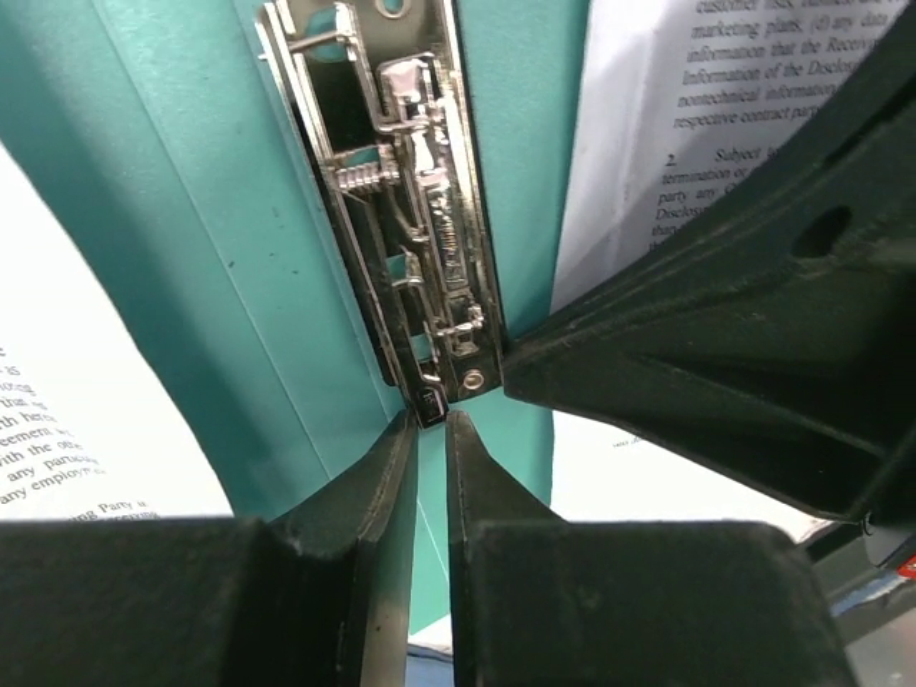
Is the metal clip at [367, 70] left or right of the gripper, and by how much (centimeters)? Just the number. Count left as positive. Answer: 1.1
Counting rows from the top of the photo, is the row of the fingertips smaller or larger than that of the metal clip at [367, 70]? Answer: larger
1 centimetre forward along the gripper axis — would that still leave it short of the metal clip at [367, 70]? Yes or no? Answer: yes
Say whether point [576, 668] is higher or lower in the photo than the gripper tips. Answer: lower
